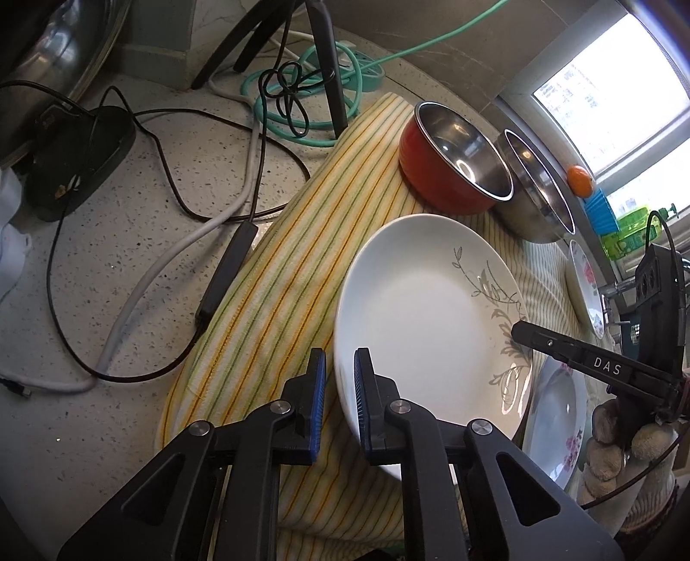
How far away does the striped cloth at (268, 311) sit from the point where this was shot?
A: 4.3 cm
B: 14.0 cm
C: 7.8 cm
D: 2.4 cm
B
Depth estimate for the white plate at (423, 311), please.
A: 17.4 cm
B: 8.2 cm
A
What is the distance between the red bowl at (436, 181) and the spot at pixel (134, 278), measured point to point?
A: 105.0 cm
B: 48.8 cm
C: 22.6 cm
C
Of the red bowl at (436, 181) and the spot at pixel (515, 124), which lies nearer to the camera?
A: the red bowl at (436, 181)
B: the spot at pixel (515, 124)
A
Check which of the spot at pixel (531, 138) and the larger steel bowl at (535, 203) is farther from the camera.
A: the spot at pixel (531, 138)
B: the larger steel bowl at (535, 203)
A
